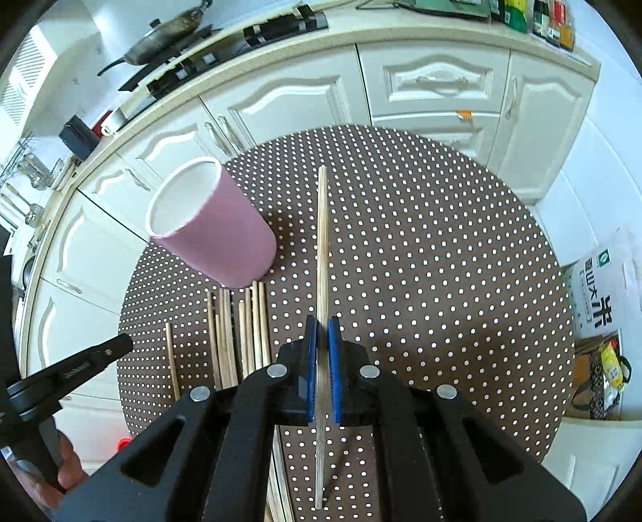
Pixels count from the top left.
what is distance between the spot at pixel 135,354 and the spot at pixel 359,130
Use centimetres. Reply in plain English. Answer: Straight-line distance, the spot at pixel 135,354 to the spot at pixel 359,130: 42.5 cm.
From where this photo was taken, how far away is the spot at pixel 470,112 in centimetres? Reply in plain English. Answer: The estimated depth of the spot at pixel 470,112 from the camera is 49.2 cm.
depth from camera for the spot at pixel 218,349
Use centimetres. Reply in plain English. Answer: The scene depth at the spot at pixel 218,349 is 21.5 cm.
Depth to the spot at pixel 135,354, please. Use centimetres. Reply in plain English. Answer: The spot at pixel 135,354 appears at a camera distance of 24.2 cm.
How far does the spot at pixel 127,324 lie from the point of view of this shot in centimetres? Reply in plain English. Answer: The spot at pixel 127,324 lies at roughly 26.7 cm from the camera.
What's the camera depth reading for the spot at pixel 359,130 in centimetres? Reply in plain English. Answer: From the viewpoint of this photo, the spot at pixel 359,130 is 29.8 cm away.
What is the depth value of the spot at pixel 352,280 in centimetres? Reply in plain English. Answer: From the viewpoint of this photo, the spot at pixel 352,280 is 21.3 cm away.
